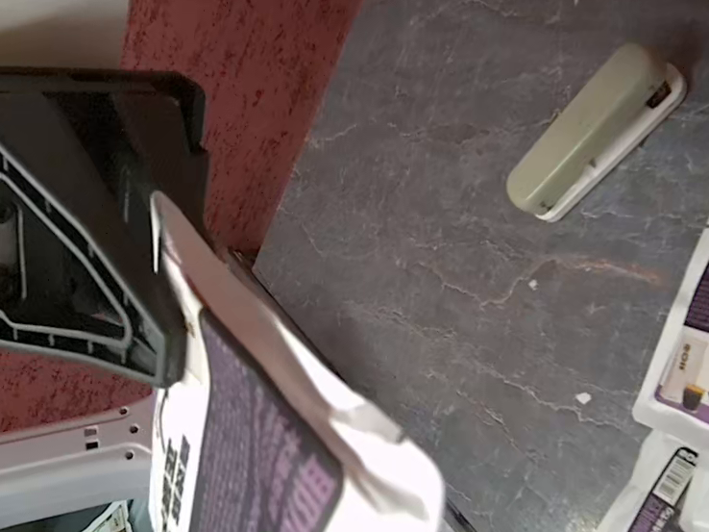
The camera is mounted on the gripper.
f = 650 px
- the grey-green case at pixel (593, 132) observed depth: 37.3 cm
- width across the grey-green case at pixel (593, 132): 4.7 cm
